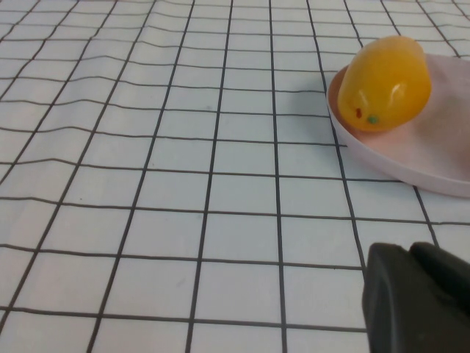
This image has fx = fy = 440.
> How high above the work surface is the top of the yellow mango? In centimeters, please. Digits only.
6.3
